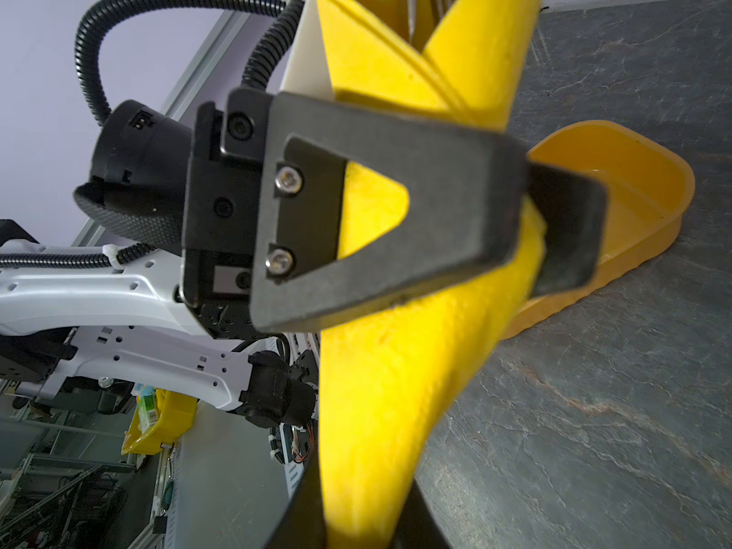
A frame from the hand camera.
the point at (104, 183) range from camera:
13.6 centimeters.
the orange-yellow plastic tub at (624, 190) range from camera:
34.8 centimeters.
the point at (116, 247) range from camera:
22.1 centimeters.
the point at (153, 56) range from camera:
44.9 centimeters.
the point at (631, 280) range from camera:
31.4 centimeters.
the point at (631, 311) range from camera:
30.3 centimeters.
